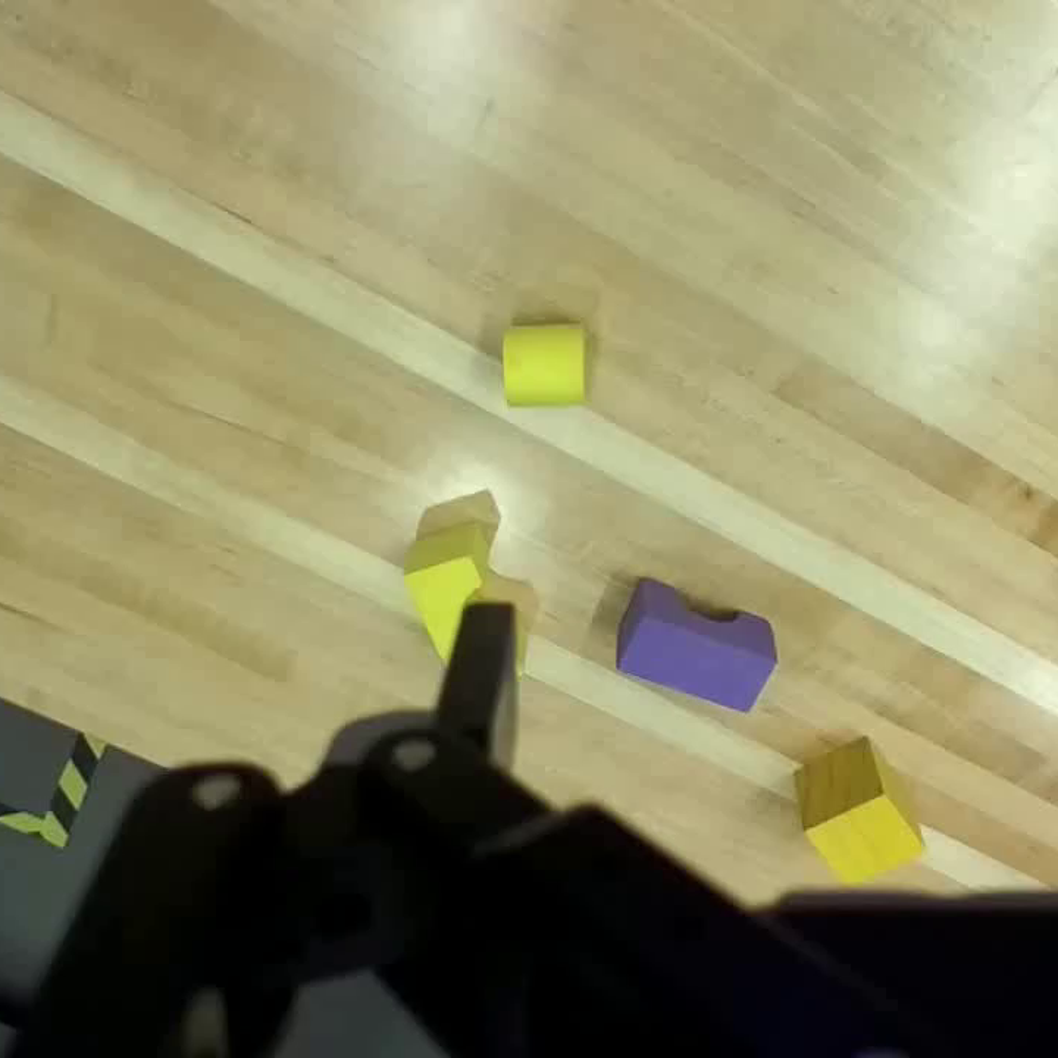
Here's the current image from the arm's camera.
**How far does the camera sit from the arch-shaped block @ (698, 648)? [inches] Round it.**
Around 22 in.

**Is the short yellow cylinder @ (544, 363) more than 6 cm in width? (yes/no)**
No.

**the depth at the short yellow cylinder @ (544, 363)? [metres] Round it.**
Close to 0.48 m.

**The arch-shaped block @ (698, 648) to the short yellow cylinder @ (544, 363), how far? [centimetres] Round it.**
About 17 cm apart.

